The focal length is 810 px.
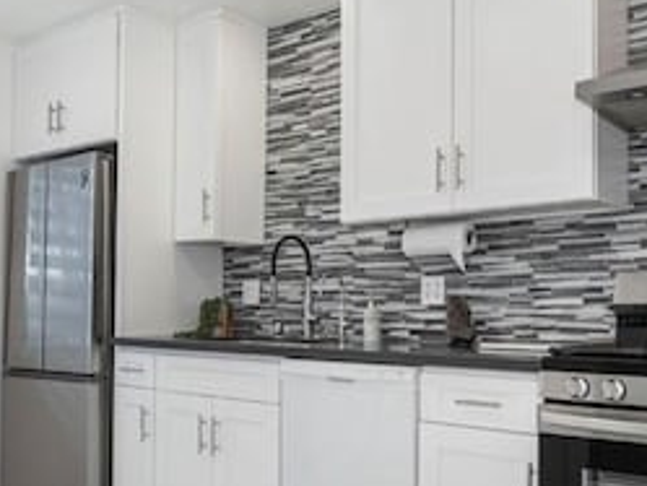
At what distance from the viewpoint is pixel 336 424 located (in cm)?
282

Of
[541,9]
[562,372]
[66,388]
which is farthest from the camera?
[66,388]

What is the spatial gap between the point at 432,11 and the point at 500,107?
480 mm

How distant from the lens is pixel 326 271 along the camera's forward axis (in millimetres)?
3728

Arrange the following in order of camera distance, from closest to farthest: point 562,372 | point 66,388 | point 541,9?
point 562,372 < point 541,9 < point 66,388

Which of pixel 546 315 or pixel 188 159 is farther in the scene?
pixel 188 159

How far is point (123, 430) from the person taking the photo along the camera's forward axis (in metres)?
3.73

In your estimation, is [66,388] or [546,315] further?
[66,388]

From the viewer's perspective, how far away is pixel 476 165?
2.82m

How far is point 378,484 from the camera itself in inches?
105

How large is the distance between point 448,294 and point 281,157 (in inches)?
48.1

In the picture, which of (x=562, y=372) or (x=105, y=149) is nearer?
(x=562, y=372)

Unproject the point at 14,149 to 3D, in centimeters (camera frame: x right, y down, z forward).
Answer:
(-159, -47, 443)

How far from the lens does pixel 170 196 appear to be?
4.09 metres

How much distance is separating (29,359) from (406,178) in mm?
2186

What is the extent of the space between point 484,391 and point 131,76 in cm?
239

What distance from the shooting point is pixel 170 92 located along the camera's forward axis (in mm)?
4120

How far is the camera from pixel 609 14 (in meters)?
2.65

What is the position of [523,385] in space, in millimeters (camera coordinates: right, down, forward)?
(593, 423, 2330)

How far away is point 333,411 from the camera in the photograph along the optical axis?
2.83 metres

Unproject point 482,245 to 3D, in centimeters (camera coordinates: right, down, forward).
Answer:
(62, 1, 313)

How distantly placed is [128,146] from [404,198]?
1.52 metres

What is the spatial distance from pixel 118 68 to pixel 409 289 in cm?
173
